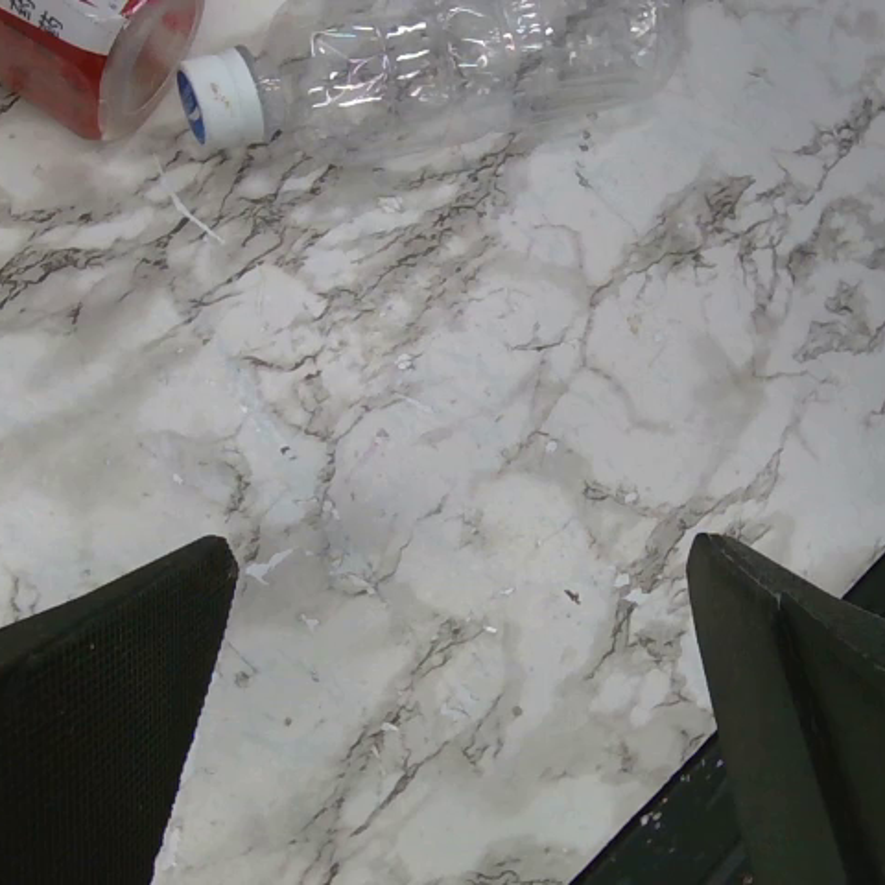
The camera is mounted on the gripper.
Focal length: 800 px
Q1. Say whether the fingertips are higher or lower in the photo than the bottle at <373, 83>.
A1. lower

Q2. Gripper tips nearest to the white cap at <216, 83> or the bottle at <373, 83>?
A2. closer: the white cap

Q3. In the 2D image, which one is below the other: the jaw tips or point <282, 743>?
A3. point <282, 743>

